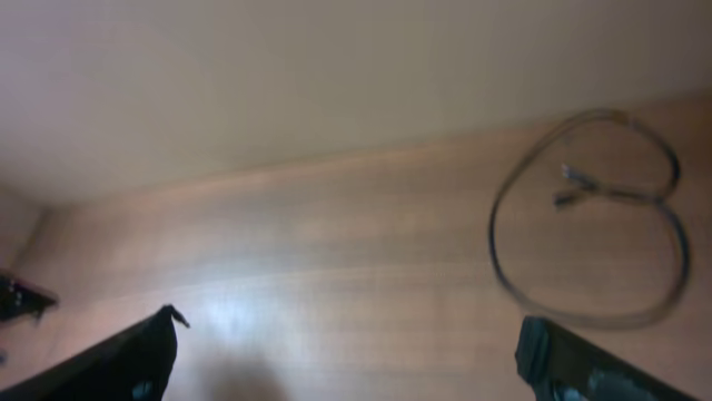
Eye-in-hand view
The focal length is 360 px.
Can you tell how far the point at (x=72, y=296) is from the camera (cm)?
Looks like 74.4cm.
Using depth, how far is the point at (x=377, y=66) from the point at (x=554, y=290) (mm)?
Straight line: 401mm.
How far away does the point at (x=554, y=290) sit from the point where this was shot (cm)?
I'd say 47.8cm.
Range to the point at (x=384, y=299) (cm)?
Close to 54.2cm.
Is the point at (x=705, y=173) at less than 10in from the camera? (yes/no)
no
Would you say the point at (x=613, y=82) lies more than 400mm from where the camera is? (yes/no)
yes
